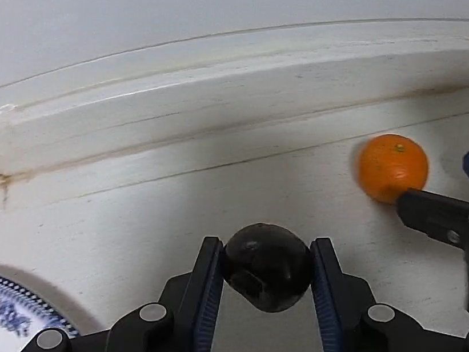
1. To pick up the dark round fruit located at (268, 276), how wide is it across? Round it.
3 centimetres
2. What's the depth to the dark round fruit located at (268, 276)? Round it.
10 centimetres
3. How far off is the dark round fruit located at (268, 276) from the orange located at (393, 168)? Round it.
11 centimetres
